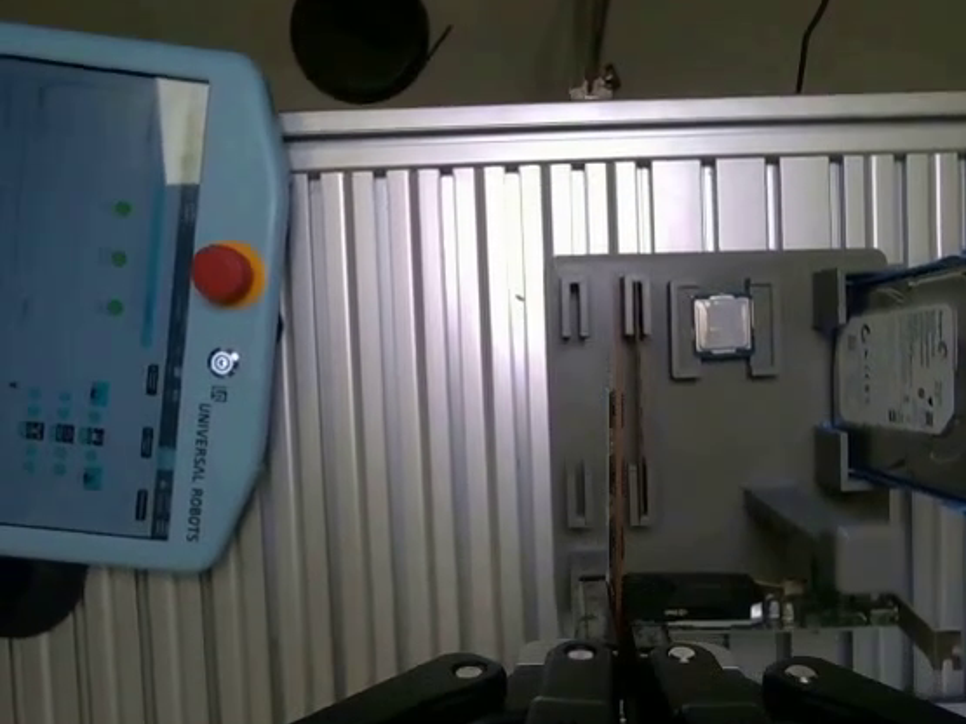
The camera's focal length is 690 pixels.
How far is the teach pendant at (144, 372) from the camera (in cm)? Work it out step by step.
True size ~ 29.4 cm
Edges: (144, 42), (144, 568)
Size in the image = 568 - 42 = 526 px
Depth = focal length * true size / size in the image = 690 * 29.4 / 526 = 38.6 cm
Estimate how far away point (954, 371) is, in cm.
29.6
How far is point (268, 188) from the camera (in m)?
0.381
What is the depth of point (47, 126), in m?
0.379
